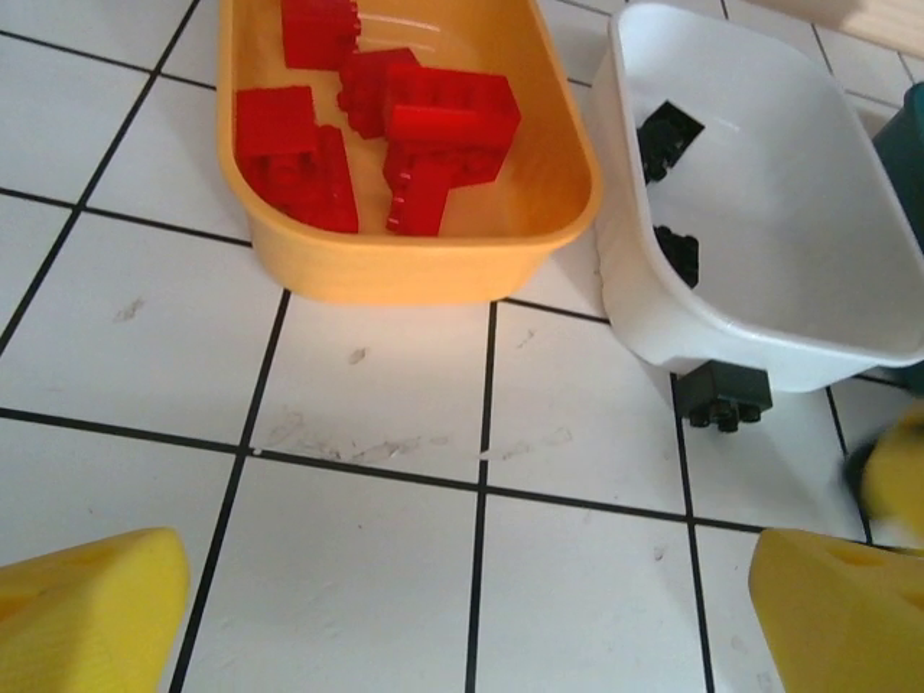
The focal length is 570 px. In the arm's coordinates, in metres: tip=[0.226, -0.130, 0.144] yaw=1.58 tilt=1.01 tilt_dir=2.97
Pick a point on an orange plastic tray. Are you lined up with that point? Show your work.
Orange plastic tray: pixel (420, 266)
Spot straight below the gripper: (361, 623)
Error right in the picture ≈ 0.006 m
Error up in the picture ≈ 0.127 m
Picture right, in the arm's axes = (cos(yaw), sin(yaw)) = (cos(1.58), sin(1.58)) = (-0.009, 1.000)
Picture up, in the arm's axes = (-sin(yaw), cos(yaw)) = (-1.000, -0.009)
Move = error right × picture right + error up × picture up = 0.006 × (-0.009, 1.000) + 0.127 × (-1.000, -0.009) = (-0.127, 0.005) m
New position = tip + move = (0.226, -0.130) + (-0.127, 0.005) = (0.099, -0.125) m
Length of the move = √((-0.127)² + 0.005²) = 0.127 m
Lined up (within 0.02 m)? 0.127 ≥ 0.02, so no
